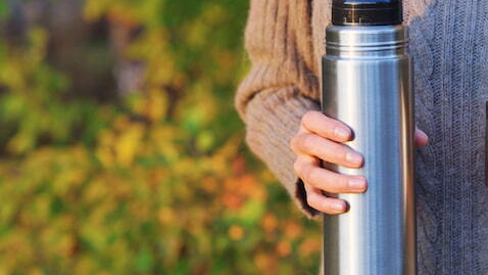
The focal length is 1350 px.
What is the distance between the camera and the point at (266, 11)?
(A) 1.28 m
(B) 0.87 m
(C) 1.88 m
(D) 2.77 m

A

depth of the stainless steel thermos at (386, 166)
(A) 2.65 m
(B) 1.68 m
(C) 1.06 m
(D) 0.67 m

C

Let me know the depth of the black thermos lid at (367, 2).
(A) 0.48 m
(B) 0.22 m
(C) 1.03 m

C

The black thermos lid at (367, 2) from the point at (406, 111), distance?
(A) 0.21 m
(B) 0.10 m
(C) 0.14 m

B

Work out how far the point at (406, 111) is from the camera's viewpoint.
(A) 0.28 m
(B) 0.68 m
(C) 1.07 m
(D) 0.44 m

C

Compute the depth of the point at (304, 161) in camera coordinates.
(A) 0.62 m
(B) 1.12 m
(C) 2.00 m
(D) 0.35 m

B

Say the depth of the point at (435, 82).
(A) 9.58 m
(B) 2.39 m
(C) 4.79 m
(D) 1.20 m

D

